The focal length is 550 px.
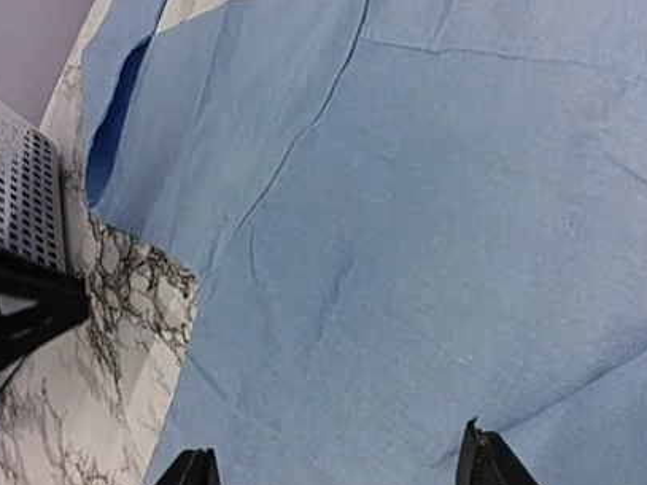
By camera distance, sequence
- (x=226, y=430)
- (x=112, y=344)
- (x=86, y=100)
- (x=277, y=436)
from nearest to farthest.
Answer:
(x=277, y=436)
(x=226, y=430)
(x=112, y=344)
(x=86, y=100)

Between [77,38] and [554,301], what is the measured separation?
655 mm

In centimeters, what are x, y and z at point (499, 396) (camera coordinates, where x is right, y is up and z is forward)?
(6.6, -5.9, 19.5)

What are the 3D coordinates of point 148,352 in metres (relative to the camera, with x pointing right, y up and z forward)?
(-0.112, -0.072, 0.338)

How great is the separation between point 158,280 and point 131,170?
0.101 metres

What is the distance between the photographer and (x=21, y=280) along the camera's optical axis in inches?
10.31

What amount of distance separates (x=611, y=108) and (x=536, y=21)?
5.5 cm

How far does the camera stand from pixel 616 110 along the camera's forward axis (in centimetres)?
18.5

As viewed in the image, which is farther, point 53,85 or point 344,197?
point 53,85

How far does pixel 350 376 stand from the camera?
0.237 meters

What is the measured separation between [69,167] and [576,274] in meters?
0.466

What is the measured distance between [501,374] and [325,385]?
0.083m

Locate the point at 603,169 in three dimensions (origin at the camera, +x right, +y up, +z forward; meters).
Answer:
(0.105, 0.026, 0.186)

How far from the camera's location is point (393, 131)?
0.825ft

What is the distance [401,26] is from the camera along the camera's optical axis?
0.260 meters

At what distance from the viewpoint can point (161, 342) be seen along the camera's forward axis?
33.2 cm

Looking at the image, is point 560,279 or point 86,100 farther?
point 86,100

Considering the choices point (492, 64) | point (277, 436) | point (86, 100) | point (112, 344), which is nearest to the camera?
point (492, 64)

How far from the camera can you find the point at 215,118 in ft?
1.127

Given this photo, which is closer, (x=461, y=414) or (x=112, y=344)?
(x=461, y=414)

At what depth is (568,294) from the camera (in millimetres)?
186

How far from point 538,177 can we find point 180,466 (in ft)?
0.563

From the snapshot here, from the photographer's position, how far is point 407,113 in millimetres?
249
